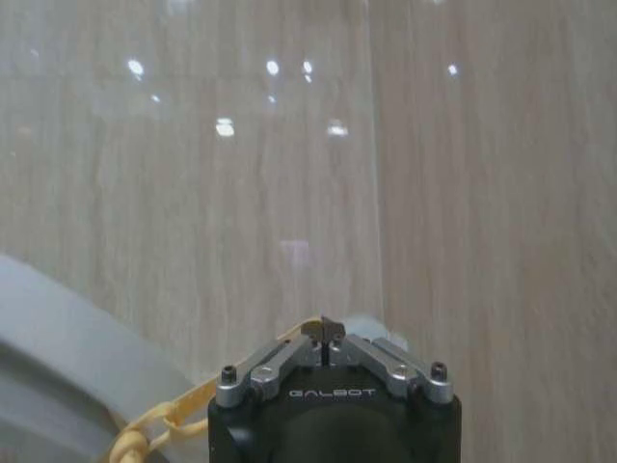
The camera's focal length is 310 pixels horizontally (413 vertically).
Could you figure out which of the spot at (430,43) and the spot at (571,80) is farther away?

The spot at (430,43) is further away.

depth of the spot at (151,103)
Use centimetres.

About 78.2 centimeters.

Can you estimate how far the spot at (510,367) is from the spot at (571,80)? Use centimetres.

Roughly 24.2 centimeters in a straight line.

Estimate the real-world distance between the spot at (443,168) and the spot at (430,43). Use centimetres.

About 16.4 centimeters apart.

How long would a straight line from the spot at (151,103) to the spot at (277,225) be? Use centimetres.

I'd say 39.5 centimeters.

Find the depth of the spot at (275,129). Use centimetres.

The spot at (275,129) sits about 78.4 centimeters away.

